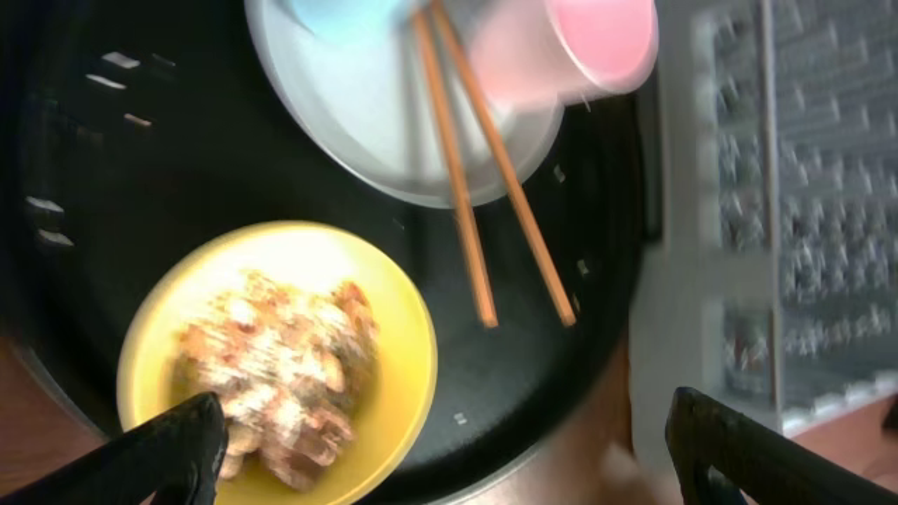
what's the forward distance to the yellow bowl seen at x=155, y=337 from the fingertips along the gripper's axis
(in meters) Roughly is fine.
Roughly 0.07 meters.
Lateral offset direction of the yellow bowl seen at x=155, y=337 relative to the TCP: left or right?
From what I can see, left.
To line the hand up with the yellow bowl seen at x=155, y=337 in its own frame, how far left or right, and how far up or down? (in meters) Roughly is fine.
You'd move 0.11 meters left and 0.03 meters down.
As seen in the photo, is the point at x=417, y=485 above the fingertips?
No.
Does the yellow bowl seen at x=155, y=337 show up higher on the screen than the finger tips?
Yes.
